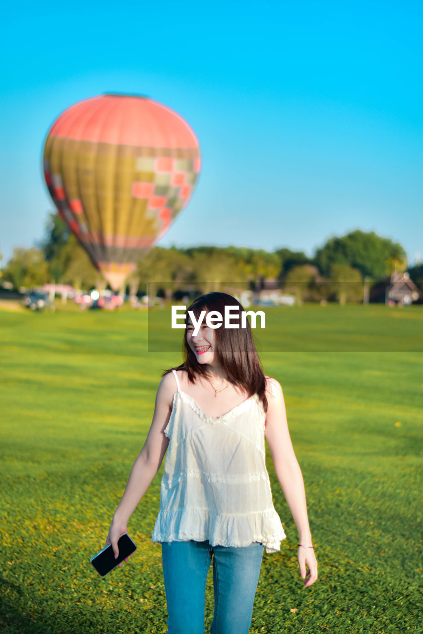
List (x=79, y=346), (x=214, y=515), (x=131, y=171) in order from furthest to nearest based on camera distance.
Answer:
(x=131, y=171) > (x=79, y=346) > (x=214, y=515)

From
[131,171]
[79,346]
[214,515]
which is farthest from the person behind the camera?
[131,171]

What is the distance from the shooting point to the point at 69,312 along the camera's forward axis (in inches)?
2036

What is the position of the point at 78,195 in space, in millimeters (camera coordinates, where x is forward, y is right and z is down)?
(36031, -6685, -6124)

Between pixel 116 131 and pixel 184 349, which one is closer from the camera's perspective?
pixel 184 349

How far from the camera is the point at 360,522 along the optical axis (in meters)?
6.02

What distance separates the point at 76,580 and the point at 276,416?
2.57 m

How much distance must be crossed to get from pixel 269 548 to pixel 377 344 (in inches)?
963

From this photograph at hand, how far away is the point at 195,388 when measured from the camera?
2.93 meters

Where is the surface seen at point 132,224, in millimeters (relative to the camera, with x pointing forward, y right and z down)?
(36594, -4054, -4750)

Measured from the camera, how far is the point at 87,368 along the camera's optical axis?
17.1 metres

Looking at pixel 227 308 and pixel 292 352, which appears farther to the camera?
pixel 292 352

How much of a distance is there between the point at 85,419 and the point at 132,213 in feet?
88.2

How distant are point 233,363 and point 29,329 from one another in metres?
29.9

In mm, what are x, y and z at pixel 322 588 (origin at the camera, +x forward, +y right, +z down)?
(4750, 733, 1801)

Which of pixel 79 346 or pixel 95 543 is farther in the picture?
pixel 79 346

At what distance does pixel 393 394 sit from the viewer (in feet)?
44.7

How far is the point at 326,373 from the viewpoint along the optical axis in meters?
17.4

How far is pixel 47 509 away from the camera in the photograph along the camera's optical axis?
613cm

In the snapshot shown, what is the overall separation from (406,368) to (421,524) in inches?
512

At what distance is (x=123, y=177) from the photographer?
116 ft

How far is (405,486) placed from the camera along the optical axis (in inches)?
281

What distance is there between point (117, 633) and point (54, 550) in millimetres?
1343
